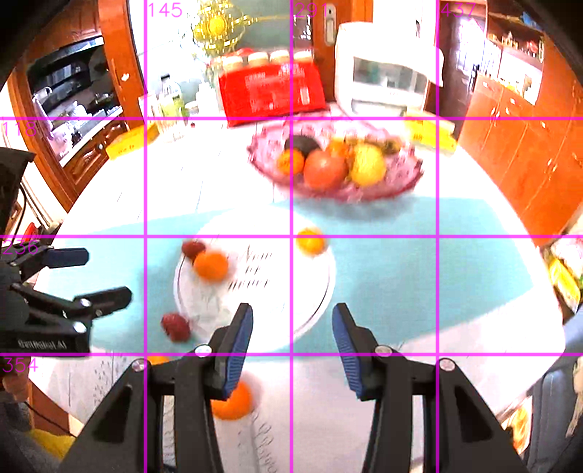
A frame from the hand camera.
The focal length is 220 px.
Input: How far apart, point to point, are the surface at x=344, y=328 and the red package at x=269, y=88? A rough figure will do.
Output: 60 cm.
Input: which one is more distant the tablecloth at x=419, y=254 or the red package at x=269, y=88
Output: The red package.
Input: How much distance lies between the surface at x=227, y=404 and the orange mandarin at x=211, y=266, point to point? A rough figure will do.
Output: 15 cm.
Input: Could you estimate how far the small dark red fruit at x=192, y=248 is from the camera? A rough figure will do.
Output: 26 cm.
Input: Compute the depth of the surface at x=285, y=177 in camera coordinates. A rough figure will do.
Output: 33 cm.
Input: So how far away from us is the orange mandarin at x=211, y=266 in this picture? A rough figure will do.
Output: 24 cm.
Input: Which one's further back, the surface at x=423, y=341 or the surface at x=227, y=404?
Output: The surface at x=423, y=341.
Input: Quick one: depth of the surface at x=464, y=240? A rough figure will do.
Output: 28 cm.
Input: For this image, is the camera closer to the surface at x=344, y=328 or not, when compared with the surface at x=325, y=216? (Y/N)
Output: Y.
